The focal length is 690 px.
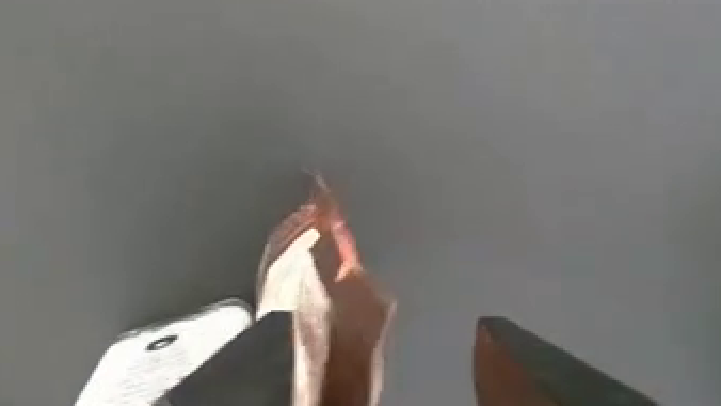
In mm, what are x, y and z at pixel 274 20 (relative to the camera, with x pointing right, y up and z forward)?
(-23, 47, 180)

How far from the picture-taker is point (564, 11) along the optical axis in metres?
0.189

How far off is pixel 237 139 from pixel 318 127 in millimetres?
22

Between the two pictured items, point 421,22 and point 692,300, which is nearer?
point 421,22

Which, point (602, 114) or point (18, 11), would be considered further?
point (602, 114)

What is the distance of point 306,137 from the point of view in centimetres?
18.7

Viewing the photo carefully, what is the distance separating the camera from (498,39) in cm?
18.8

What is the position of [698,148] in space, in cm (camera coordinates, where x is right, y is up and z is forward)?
(9.5, 1.5, 20.0)

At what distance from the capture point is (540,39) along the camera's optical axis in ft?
0.621

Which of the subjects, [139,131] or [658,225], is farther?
[658,225]

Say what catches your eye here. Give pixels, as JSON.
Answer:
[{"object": "thin brown foil spice pouch", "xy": [321, 394]}]

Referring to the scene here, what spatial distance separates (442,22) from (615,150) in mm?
61

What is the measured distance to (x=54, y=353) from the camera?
0.626ft

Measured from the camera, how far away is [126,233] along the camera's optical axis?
0.187m

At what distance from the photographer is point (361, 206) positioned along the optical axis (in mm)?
193

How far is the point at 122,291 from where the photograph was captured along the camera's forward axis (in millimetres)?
190

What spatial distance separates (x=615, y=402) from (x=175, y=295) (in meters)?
0.141
